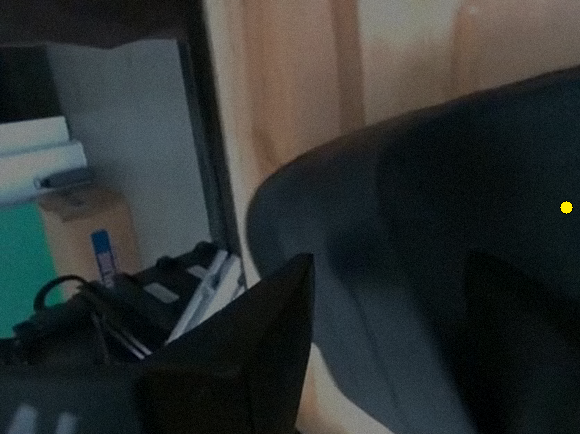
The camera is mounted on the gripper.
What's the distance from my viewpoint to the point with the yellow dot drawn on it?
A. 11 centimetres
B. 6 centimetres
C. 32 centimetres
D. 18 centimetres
A
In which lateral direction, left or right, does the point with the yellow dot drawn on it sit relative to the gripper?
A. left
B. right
B
